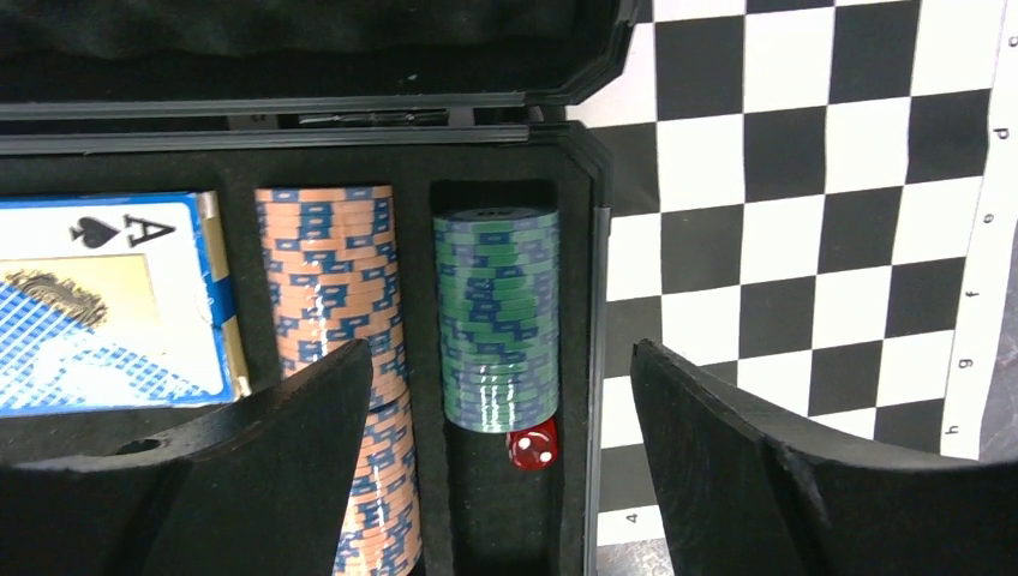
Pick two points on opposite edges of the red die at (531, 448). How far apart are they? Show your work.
Actual span ~ 1.8 cm
Edges: (510, 455), (556, 440)
Span in the image = sqrt((556 - 510)**2 + (455 - 440)**2) = 48 px
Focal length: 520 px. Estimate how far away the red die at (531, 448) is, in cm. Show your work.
Distance = focal length * actual span / span in the image = 520 * 1.8 / 48 = 19.5 cm
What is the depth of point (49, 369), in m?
0.154
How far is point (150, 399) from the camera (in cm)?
15.9
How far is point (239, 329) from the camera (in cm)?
16.5
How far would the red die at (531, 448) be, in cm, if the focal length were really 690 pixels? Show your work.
Distance = focal length * actual span / span in the image = 690 * 1.8 / 48 = 25.9 cm
